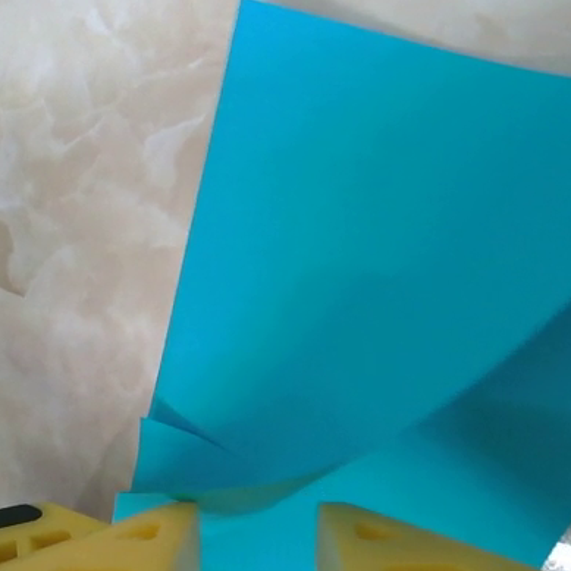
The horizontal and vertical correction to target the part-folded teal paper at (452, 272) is 35 millimetres to the right and 33 millimetres up.
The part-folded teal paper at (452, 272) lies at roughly 105 millimetres from the camera.
